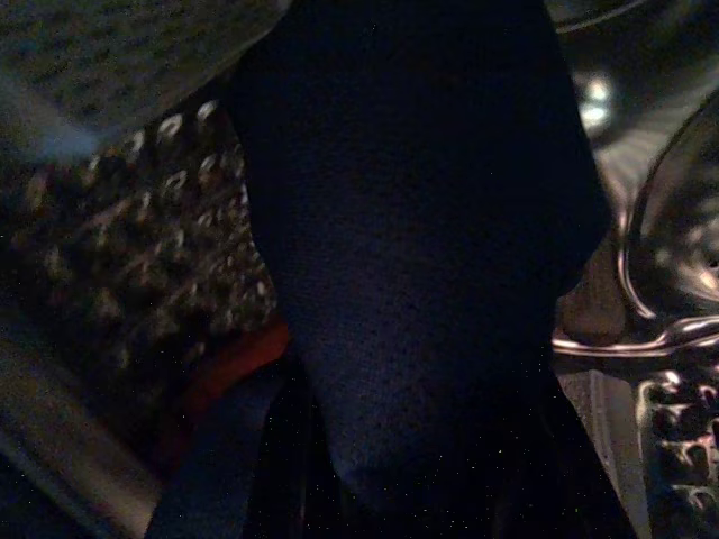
1. How far is it from the navy garment at x=416, y=247 over to the spot at x=374, y=292? Round it.
approximately 1 centimeter
2. camera to the navy garment at x=416, y=247 distance pls
Round it.
approximately 7 centimeters
3. Report the depth value at the spot at x=420, y=385. Round it.
approximately 7 centimeters
4. What's the distance to the spot at x=374, y=292 from the camera position? Round it.
approximately 7 centimeters
5. How far back from the lens is the spot at x=381, y=378? Round it.
approximately 7 centimeters
6. Depth reading at the spot at x=366, y=231? Round it.
approximately 7 centimeters
7. Estimate depth: the spot at x=354, y=199. Round it.
approximately 7 centimeters
